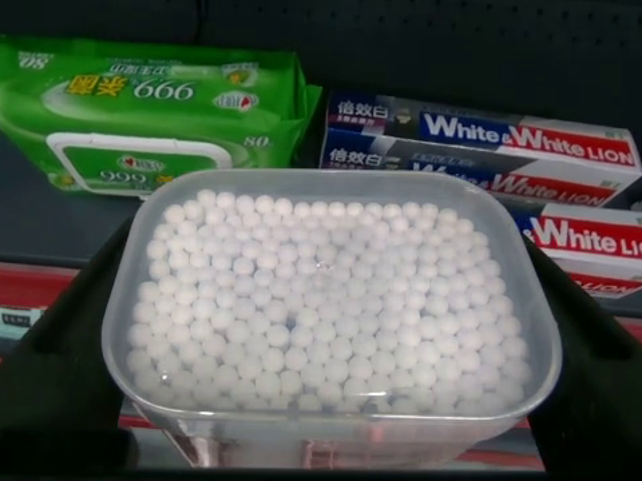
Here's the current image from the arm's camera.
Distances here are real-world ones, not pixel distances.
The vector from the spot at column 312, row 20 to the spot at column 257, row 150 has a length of nine inches.
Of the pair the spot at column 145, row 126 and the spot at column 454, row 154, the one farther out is the spot at column 454, row 154.
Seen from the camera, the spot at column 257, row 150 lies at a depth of eleven inches.
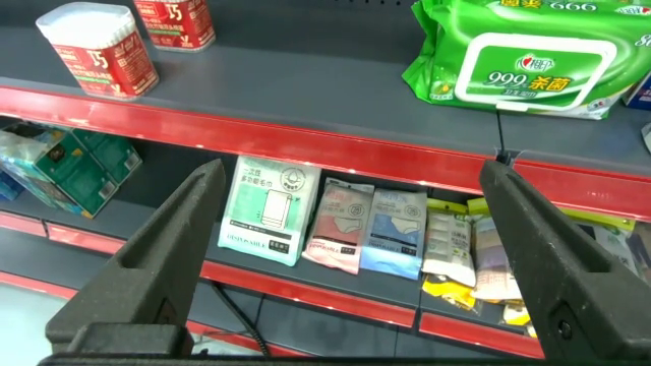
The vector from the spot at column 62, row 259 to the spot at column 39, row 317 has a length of nine inches.
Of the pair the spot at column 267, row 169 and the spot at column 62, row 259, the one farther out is the spot at column 62, row 259.
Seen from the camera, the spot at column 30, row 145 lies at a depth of twenty-seven inches.
